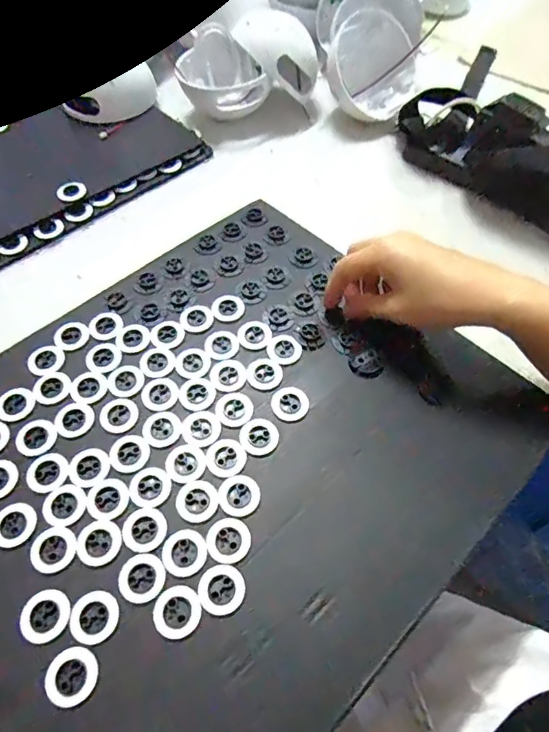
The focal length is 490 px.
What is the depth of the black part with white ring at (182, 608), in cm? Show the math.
Edges: (176, 585), (176, 641)
Physical size: about 3.4 cm
Size in the image = 641 - 585 = 56 px
Depth = focal length * physical size / size in the image = 490 * 3.4 / 56 = 29.8 cm
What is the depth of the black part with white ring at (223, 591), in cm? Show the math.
Edges: (221, 564), (221, 617)
Physical size: about 3.3 cm
Size in the image = 617 - 564 = 53 px
Depth = focal length * physical size / size in the image = 490 * 3.3 / 53 = 30.5 cm
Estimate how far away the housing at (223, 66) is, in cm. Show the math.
Edges: (193, 34), (261, 105)
Physical size: about 11.6 cm
Size in the image = sqrt((261 - 193)^2 + (105 - 34)^2) = 98 px
Depth = focal length * physical size / size in the image = 490 * 11.6 / 98 = 58.0 cm
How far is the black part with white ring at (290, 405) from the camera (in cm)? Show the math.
Edges: (270, 404), (309, 404)
Physical size: about 3.0 cm
Size in the image = 309 - 270 = 39 px
Depth = focal length * physical size / size in the image = 490 * 3.0 / 39 = 37.7 cm
